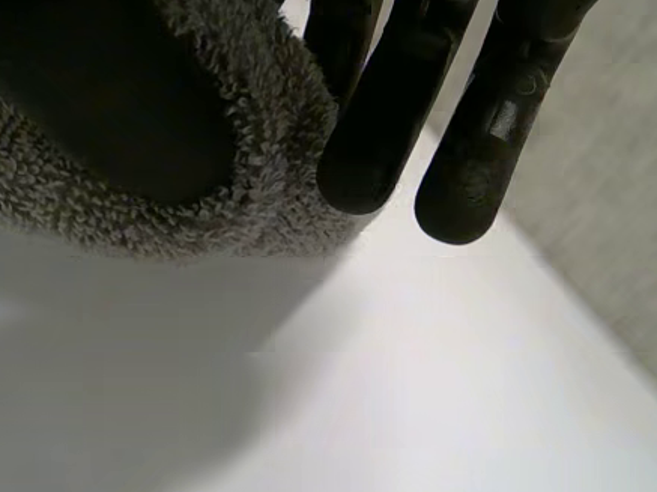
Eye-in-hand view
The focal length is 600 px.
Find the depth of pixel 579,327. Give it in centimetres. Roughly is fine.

about 54 centimetres

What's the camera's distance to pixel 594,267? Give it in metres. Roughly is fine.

about 0.59 metres

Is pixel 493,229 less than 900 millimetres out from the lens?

yes

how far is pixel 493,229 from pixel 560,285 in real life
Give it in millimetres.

about 81 millimetres

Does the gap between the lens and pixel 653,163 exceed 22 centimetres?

yes

